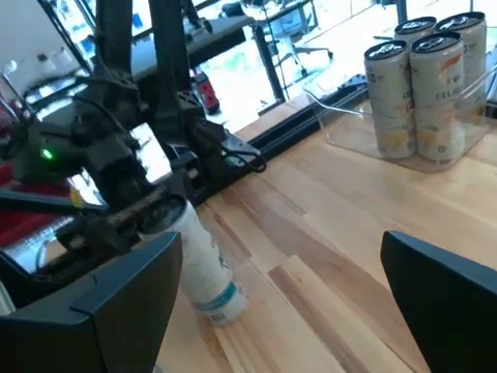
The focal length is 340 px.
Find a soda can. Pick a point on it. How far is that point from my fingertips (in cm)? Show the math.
Where the fingertips would meet: at (287, 243), depth ≈ 10.9 cm
Soda can: at (417, 27), depth ≈ 45.0 cm
Forward = object depth − fingertip depth = 45.0 − 10.9 = 34.1 cm
Right of the fingertips ≈ 21.0 cm
Down from the fingertips ≈ -23.2 cm
Total distance = √(forward² + right² + down²) = √(34.1² + 21.0² + (-23.2)²) = 46.3 cm
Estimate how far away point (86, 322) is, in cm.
5.6
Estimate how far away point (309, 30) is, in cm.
315.2
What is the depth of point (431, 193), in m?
0.429
